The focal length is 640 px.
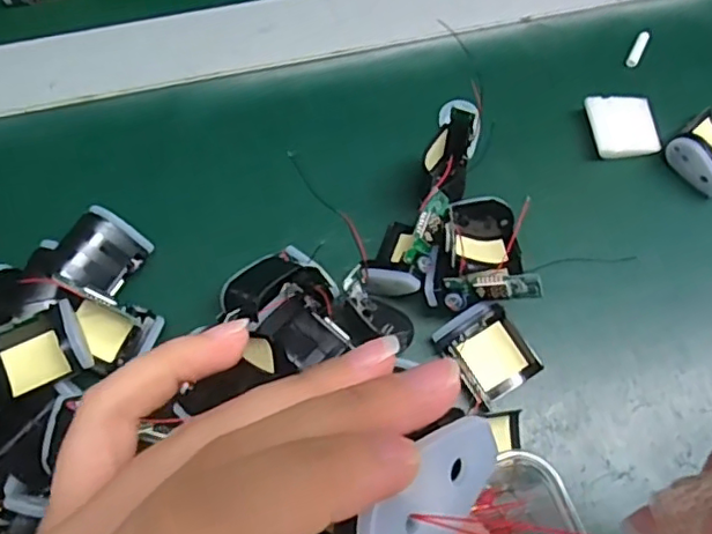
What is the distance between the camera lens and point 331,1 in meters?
0.389

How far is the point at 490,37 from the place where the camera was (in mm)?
380

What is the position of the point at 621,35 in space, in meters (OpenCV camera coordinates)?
(0.156, -0.136, 0.378)

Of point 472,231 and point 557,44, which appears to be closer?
point 472,231

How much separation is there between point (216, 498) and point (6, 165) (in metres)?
0.321

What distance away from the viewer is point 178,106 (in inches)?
14.28

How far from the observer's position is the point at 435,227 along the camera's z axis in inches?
12.12

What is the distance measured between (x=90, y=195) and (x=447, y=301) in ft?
0.646

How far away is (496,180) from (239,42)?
0.566 ft

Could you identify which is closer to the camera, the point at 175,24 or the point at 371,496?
the point at 371,496

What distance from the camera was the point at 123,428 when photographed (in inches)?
5.51

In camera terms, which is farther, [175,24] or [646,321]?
[175,24]

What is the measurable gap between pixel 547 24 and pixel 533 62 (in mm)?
31

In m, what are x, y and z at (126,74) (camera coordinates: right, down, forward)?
(-0.132, -0.111, 0.371)

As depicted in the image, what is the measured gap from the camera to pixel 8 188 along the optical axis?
1.127ft

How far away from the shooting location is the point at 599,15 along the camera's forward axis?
0.382 m

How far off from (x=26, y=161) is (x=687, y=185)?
0.356 m

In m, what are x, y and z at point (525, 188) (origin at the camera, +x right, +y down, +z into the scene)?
(0.090, -0.042, 0.344)

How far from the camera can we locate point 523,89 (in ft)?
1.191

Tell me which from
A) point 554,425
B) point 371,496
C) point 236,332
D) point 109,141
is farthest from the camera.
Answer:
point 109,141

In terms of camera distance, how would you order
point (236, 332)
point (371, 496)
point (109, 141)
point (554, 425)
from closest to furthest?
point (371, 496)
point (236, 332)
point (554, 425)
point (109, 141)

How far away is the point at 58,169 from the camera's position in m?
0.349

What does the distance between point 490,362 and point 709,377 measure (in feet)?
0.345
